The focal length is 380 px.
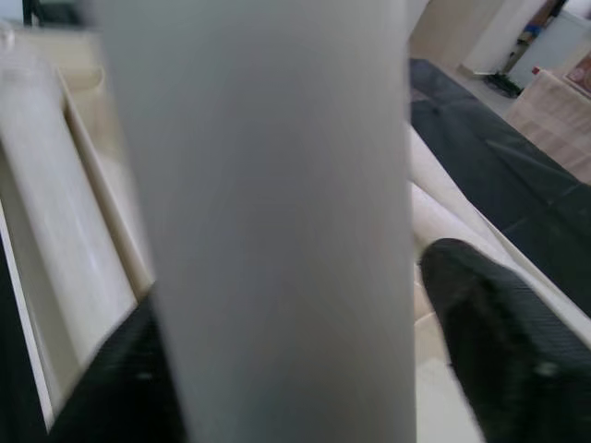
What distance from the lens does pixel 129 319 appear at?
73 mm

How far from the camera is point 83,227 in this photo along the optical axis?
0.496 feet

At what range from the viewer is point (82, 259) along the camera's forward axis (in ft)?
0.47

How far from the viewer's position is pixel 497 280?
7.1cm

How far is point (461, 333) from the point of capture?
7.6 cm

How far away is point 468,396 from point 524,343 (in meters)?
0.02

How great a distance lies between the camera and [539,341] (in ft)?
0.19

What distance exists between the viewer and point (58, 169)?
6.42 inches

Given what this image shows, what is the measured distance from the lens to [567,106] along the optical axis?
1.05 metres

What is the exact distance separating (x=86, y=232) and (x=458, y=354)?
0.464ft

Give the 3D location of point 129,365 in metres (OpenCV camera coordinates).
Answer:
(-0.028, 0.025, 0.063)

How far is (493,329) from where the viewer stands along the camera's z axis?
0.214 ft

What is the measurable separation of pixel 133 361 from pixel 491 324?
6.2 cm

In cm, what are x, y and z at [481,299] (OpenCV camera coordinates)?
(3.5, 1.6, 7.0)

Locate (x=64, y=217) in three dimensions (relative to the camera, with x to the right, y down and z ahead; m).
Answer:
(-0.094, 0.000, 0.150)
